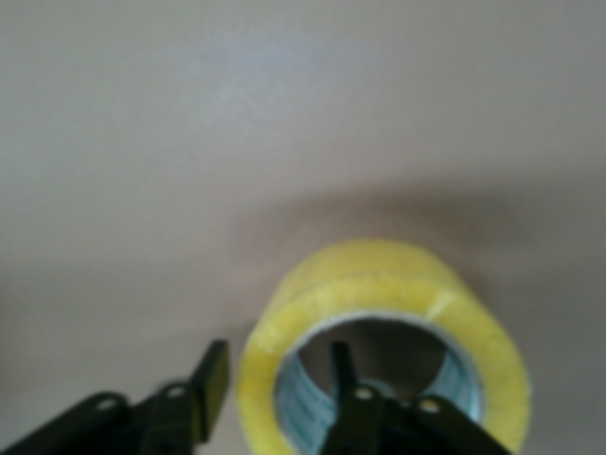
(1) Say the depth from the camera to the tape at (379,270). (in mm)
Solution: 129 mm
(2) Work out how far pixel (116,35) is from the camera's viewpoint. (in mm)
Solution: 178 mm
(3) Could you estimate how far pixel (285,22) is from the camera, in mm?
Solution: 166 mm
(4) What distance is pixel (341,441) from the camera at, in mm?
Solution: 87 mm
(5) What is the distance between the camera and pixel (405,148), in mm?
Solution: 170 mm
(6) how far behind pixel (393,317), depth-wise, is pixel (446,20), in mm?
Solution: 30 mm
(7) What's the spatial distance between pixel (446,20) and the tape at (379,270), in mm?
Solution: 113 mm
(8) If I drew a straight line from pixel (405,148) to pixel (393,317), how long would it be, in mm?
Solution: 82 mm
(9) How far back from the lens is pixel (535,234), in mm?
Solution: 167 mm
